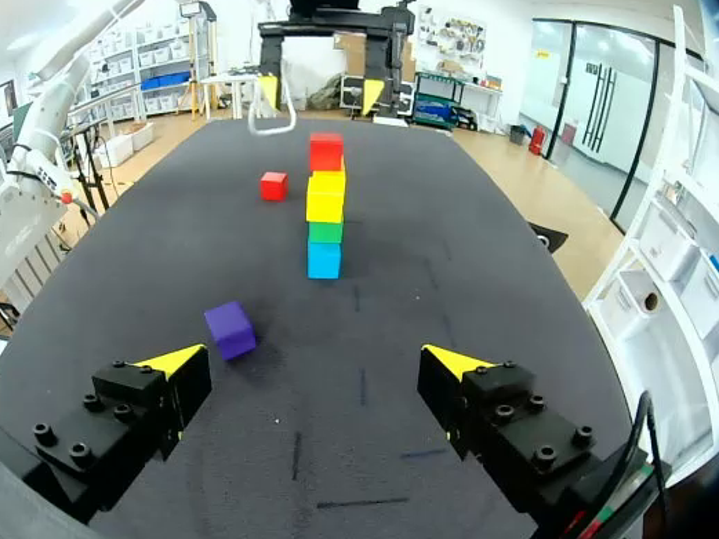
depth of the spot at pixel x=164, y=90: 10 ft
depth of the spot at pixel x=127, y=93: 8 ft
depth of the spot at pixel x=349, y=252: 1 ft
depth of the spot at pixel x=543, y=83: 10 ft
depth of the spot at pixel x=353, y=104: 10 ft
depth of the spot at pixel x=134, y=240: 1 ft
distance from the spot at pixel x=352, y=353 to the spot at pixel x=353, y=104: 12 ft
